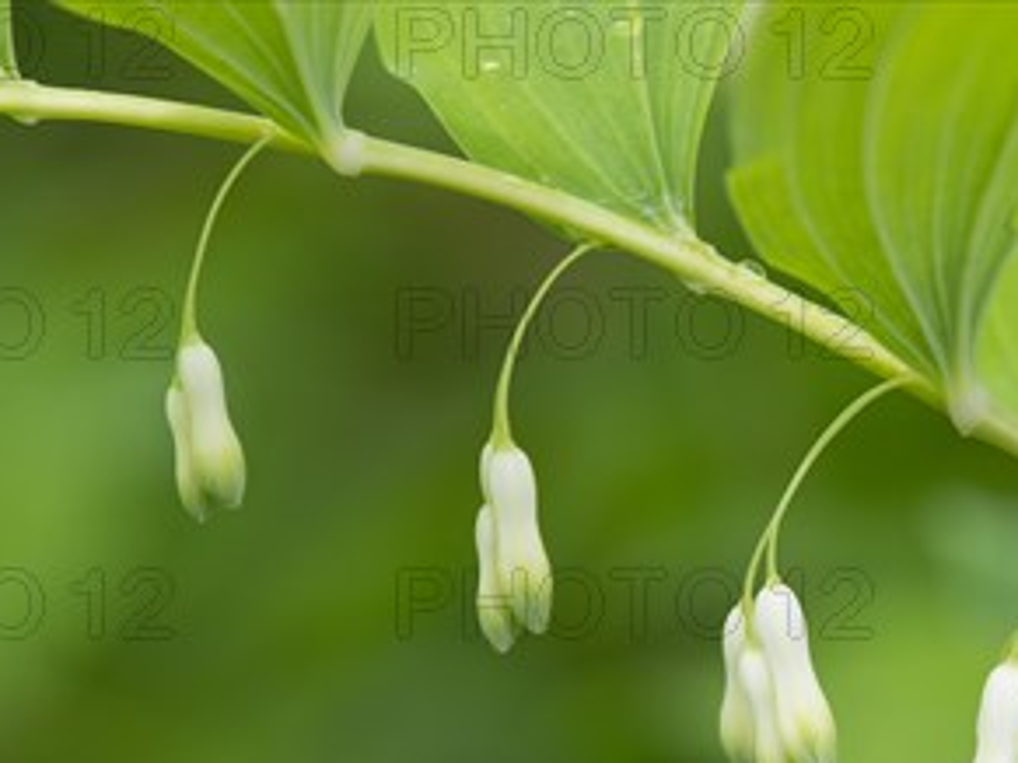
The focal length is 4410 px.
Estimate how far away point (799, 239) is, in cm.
31.2
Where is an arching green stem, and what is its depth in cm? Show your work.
Location: (519, 344)
Opposite edges: (491, 442), (582, 243)
Size in the image = sqrt((582 - 491)^2 + (442 - 243)^2) = 219 px
True size ≈ 1.7 cm
Depth = focal length * true size / size in the image = 4410 * 1.7 / 219 = 34.2 cm
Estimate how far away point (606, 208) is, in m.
0.324
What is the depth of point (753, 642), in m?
0.328
